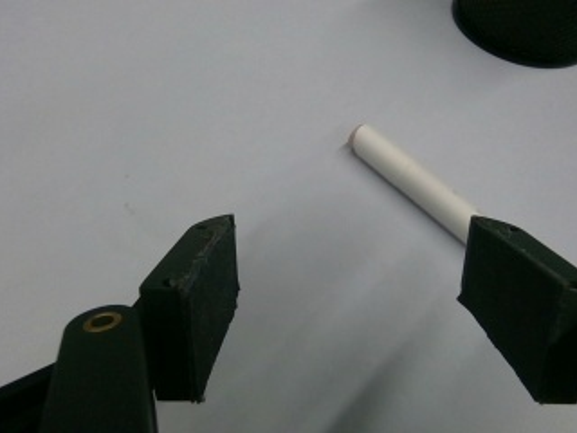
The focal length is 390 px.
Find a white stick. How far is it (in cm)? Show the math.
Location: (408, 181)
Opposite edges: (404, 194), (425, 169)
Span in pixels = √((425 − 404)² + (194 − 169)²) = 33 px
Real span ≈ 1.3 cm
Distance = focal length × real span ÷ span in pixels = 390 × 1.3 ÷ 33 = 15.4 cm
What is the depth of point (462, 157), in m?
0.174
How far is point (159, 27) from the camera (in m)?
0.213
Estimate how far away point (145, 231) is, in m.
0.151
